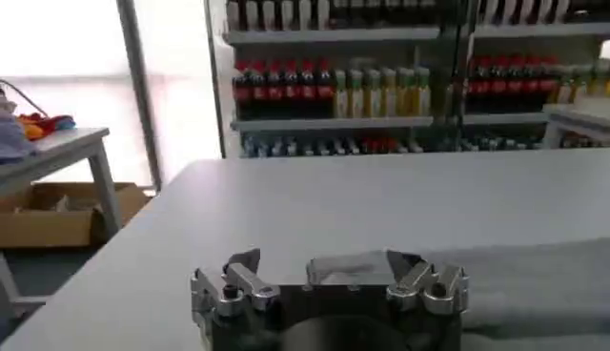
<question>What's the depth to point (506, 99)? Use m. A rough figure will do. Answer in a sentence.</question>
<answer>The distance between the lens and point (506, 99) is 1.4 m.</answer>
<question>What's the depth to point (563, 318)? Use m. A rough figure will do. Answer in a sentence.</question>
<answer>The distance between the lens and point (563, 318) is 0.2 m.</answer>
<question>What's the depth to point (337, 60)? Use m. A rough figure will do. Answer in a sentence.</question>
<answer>The distance between the lens and point (337, 60) is 1.6 m.</answer>
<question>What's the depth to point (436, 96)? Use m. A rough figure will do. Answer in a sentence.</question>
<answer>The distance between the lens and point (436, 96) is 1.4 m.</answer>
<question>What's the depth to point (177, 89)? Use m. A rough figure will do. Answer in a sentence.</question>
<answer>The distance between the lens and point (177, 89) is 1.9 m.</answer>
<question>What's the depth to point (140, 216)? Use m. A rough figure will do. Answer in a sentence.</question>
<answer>The distance between the lens and point (140, 216) is 0.4 m.</answer>
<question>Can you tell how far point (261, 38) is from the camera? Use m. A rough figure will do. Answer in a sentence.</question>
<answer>The camera's distance to point (261, 38) comes out to 1.3 m.</answer>
